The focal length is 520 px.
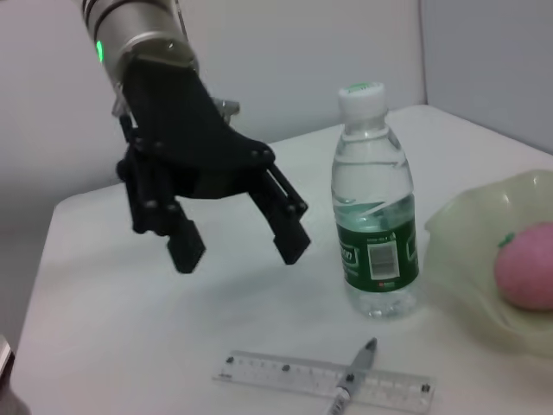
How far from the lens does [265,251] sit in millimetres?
539

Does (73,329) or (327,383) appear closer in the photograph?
(327,383)

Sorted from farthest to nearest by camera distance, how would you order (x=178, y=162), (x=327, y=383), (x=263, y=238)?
(x=263, y=238), (x=327, y=383), (x=178, y=162)

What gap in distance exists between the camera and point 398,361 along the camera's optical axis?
0.37 meters

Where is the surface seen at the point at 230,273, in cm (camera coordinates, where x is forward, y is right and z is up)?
(51.2, -5.1, -6.3)

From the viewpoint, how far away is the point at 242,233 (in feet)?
1.91

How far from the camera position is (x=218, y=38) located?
0.77m

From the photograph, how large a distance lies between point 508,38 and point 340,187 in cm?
39.1

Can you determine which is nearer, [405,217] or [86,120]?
[405,217]

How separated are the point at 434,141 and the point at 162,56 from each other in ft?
1.54

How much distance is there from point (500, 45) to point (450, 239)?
34.0cm

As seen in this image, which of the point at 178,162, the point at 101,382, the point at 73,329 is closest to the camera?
the point at 178,162

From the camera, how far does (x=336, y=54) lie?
2.661 ft

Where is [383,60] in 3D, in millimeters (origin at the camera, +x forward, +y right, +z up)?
(827, 159, 233)

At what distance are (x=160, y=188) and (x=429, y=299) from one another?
247mm

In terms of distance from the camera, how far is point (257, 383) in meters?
0.38

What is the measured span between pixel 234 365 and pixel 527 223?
274 millimetres

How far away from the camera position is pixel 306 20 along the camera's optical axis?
30.76 inches

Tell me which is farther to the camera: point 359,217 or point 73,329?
point 73,329

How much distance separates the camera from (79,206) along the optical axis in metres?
0.73

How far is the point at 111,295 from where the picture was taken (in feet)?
1.70

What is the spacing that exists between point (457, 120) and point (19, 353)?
2.069ft

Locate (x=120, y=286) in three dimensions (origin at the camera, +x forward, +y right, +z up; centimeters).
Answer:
(52.9, -16.2, -7.8)
